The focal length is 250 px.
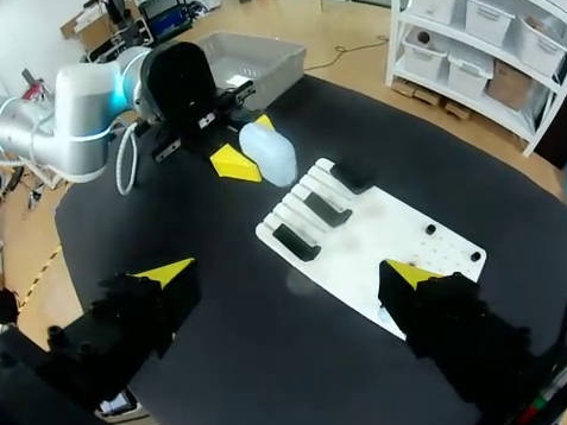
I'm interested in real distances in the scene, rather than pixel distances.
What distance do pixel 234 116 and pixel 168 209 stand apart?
0.24 m

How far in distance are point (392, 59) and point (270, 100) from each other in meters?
1.38

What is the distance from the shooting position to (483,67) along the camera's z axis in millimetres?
925

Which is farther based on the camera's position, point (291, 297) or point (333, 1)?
point (333, 1)

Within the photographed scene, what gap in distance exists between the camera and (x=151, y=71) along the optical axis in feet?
0.59

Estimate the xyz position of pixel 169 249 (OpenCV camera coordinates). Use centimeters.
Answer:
(-17.6, 6.2, 36.0)

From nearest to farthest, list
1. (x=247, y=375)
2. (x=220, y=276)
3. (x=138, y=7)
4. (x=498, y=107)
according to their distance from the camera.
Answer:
1. (x=247, y=375)
2. (x=220, y=276)
3. (x=498, y=107)
4. (x=138, y=7)

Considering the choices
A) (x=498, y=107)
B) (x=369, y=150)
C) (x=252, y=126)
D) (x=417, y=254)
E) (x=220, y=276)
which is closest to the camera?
(x=252, y=126)

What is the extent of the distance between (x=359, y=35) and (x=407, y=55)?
991 millimetres

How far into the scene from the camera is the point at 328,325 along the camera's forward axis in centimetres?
28.0

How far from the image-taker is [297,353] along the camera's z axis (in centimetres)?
27.2

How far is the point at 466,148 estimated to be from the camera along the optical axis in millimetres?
348

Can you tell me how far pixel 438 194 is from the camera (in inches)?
12.83

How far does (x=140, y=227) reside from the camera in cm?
38.6

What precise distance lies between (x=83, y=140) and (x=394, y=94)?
173.9cm

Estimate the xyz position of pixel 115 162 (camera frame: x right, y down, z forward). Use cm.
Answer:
(-38.8, -10.0, 47.7)

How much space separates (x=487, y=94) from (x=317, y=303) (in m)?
1.76

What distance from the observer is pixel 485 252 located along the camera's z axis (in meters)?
0.27

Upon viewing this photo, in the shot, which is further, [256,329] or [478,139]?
[478,139]

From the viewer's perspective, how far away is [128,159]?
470 millimetres

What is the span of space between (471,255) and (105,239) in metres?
0.60

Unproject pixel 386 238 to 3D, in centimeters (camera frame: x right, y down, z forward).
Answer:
(13.4, 3.6, 30.9)

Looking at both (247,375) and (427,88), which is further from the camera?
(427,88)
